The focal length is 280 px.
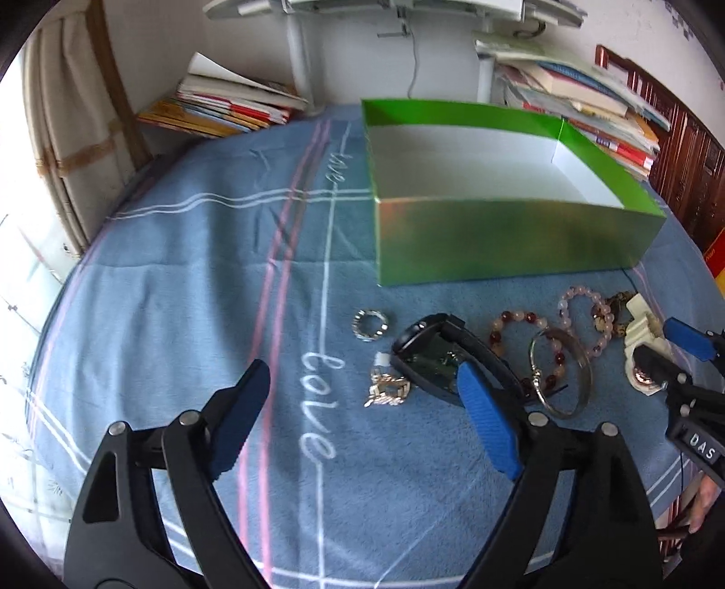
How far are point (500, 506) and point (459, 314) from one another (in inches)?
5.01

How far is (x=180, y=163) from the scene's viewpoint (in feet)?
1.232

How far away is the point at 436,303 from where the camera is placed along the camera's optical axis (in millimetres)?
185

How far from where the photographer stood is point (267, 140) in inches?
14.37

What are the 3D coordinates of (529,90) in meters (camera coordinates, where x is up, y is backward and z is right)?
(0.286, -0.274, 0.244)

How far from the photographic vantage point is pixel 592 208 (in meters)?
0.132

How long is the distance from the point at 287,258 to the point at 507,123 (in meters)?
0.303

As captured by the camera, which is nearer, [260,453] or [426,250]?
[260,453]

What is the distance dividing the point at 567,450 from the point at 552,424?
11mm

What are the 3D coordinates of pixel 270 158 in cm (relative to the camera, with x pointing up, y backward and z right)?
(17.2, -33.1, -12.2)

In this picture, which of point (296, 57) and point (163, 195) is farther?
point (296, 57)

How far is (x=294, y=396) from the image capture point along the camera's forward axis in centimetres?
15.1

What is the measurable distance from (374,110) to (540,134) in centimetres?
22.4

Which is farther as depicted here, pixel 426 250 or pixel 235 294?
pixel 235 294

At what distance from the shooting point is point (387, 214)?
14.1cm

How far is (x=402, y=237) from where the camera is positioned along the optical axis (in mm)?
155

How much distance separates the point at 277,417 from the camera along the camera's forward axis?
14.4 centimetres
